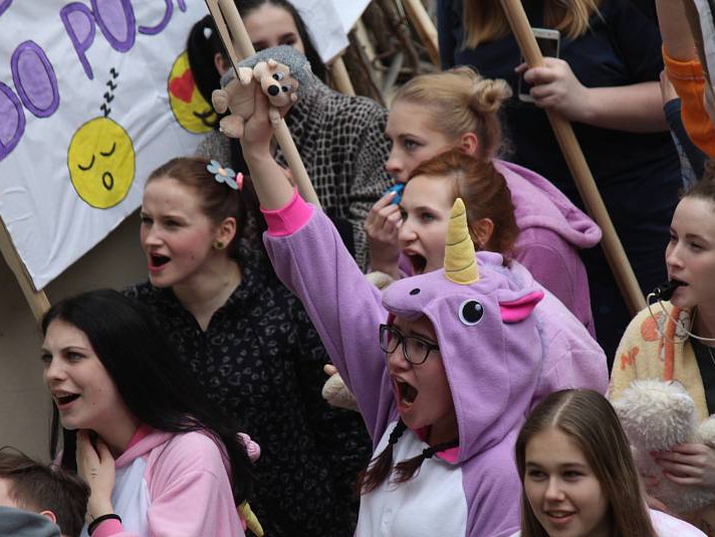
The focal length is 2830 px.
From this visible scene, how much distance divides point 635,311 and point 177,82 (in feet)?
6.39

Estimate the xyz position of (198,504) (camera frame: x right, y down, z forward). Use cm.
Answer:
(-35, 52, 631)

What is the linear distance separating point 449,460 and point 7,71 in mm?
2681

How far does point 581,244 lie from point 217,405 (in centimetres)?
113

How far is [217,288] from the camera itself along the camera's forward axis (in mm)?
7885

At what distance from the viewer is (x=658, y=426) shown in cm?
566

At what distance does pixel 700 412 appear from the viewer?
19.7ft

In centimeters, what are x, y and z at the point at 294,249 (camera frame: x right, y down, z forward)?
(-14, -4, 616)

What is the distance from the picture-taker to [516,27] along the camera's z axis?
804 cm

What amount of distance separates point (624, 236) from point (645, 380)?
2521 mm

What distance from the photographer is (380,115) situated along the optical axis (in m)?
8.71

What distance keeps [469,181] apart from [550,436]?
197 cm

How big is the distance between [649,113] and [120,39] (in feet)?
5.78

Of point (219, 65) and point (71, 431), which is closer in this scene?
point (71, 431)

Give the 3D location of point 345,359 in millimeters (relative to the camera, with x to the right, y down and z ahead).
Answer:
(-26, 203, 6336)

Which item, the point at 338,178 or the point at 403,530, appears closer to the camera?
the point at 403,530

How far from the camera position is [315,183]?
866 centimetres

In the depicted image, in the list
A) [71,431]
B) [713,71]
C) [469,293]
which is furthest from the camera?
[71,431]

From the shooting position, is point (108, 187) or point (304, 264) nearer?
point (304, 264)

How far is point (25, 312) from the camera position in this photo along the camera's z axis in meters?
9.15

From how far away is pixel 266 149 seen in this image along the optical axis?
20.3ft

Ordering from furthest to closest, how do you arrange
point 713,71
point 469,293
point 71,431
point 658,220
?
point 658,220 → point 71,431 → point 469,293 → point 713,71

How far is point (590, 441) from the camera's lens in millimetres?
5123
